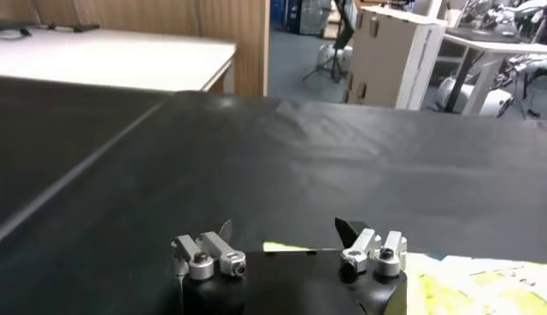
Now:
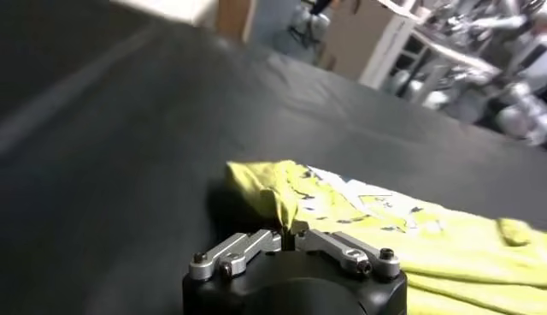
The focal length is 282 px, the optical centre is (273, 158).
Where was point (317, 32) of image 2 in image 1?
[344, 63]
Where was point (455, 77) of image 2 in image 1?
[516, 68]
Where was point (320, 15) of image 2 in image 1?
[346, 47]
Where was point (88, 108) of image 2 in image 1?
[62, 215]
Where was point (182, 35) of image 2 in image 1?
[184, 106]
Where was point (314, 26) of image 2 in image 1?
[342, 59]
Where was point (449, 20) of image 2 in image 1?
[489, 12]
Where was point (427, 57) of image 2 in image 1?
[472, 58]
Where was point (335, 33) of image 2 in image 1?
[360, 60]
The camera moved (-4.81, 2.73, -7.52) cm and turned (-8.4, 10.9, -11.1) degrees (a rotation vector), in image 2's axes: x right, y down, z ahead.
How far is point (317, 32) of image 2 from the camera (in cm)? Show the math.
In image 1: (344, 63)
Lens distortion: small
Corrected for the turn = (344, 63) rotated by (8.4, -10.9, 11.1) degrees = (313, 30)
Shift in x = 313 - 317 = -4 px, too small to triangulate
Depth by eye ≈ 357.5 cm
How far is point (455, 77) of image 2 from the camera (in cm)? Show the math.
In image 1: (516, 68)
Lens distortion: small
Corrected for the turn = (516, 68) rotated by (8.4, -10.9, 11.1) degrees = (457, 76)
Shift in x = 457 - 455 = 2 px, too small to triangulate
Depth by eye ≈ 204.7 cm
